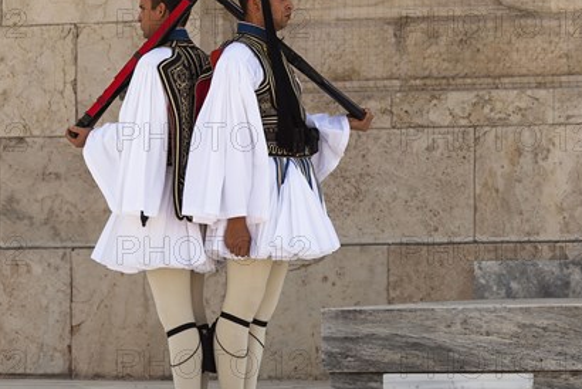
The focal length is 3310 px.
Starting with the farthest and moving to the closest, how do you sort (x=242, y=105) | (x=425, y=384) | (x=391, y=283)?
1. (x=391, y=283)
2. (x=425, y=384)
3. (x=242, y=105)

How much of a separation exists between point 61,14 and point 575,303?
4581 mm

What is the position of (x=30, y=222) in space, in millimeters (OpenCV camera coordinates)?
(-1492, 159, 18955)

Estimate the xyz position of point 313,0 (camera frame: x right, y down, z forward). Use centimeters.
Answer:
(13, -110, 1885)

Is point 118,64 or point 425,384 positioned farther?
point 118,64

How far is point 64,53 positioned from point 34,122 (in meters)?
0.44

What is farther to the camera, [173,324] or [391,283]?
[391,283]

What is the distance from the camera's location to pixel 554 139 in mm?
18206

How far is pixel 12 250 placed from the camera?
1889 centimetres

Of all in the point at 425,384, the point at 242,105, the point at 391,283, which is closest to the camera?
the point at 242,105

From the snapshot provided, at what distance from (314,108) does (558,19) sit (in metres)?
1.45

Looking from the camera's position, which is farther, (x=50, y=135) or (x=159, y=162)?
(x=50, y=135)

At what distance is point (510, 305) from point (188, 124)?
117 inches

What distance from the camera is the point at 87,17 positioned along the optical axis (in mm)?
18939

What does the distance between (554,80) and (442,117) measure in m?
0.65

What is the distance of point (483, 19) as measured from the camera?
60.8 feet

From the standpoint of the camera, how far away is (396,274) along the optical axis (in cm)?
1825

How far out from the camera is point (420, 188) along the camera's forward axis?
1838cm

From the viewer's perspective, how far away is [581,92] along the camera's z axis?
60.0ft

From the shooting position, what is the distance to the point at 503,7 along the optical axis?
18556mm

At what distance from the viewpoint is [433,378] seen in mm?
15474

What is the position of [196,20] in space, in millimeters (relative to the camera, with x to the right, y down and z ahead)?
(-531, -978, 18627)

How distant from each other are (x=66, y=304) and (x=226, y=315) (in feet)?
19.6
